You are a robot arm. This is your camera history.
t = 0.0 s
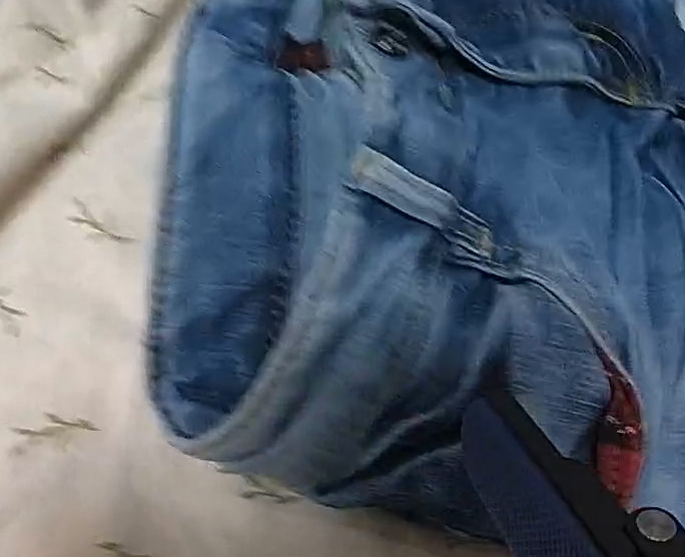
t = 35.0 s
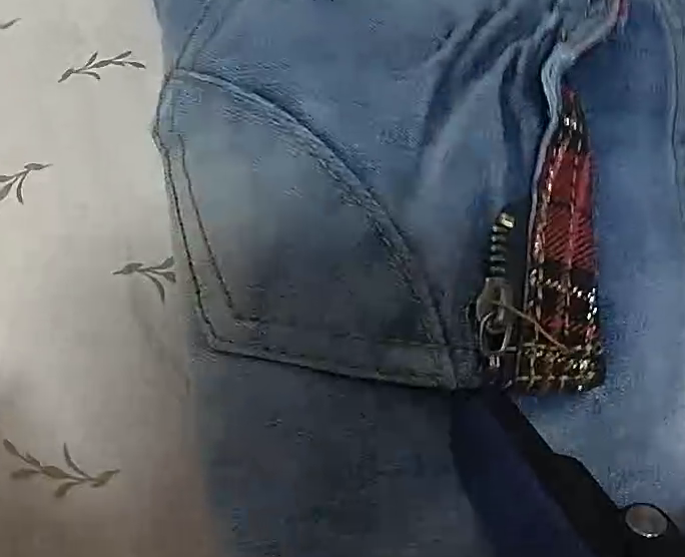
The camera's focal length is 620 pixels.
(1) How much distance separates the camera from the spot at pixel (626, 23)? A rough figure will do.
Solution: It's about 6 in away.
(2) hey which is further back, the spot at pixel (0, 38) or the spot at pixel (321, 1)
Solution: The spot at pixel (0, 38) sits farther back.
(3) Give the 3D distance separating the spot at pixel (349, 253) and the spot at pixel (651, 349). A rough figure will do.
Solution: Close to 3 in.
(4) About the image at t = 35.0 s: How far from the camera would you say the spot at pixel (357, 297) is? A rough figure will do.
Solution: Its depth is about 4 in.
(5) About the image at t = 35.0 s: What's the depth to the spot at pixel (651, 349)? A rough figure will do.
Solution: 5 in, roughly.
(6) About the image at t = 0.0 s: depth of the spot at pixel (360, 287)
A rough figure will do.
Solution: Its depth is about 7 in.
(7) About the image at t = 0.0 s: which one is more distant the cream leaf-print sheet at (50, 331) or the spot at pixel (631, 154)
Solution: Farther: the spot at pixel (631, 154)
